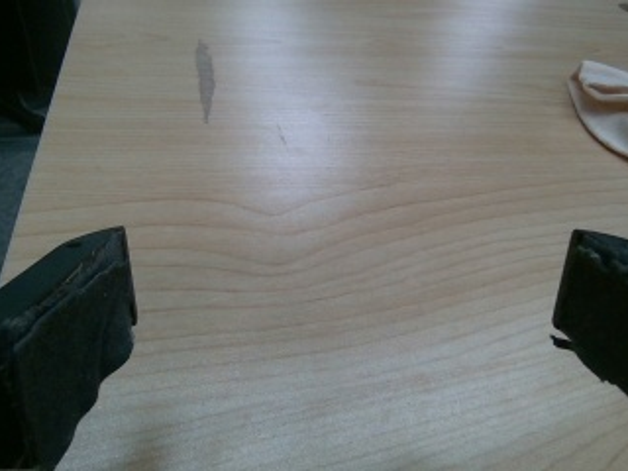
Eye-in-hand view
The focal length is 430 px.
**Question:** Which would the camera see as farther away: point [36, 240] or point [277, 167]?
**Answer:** point [277, 167]

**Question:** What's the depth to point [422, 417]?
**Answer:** about 12.1 cm

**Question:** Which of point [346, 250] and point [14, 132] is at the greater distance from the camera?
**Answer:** point [14, 132]

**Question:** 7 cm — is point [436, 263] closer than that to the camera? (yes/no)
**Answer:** no

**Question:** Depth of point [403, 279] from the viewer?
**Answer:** about 15.4 cm

